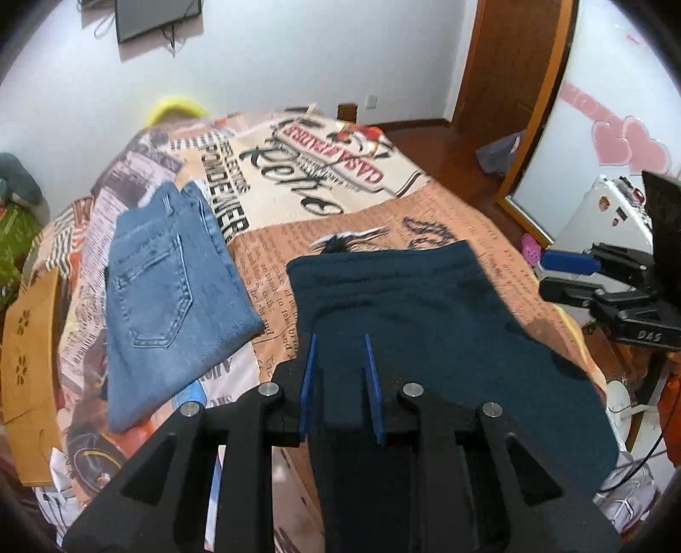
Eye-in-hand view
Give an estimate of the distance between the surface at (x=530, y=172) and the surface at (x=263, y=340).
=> 144.4 centimeters.
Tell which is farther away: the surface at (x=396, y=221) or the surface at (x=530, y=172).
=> The surface at (x=530, y=172).
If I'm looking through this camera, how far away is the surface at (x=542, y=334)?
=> 26.6 centimeters.
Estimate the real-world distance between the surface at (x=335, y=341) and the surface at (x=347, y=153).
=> 40.3 centimeters.
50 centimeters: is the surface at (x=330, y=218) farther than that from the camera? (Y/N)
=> N.
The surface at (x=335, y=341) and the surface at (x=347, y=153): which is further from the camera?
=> The surface at (x=347, y=153).
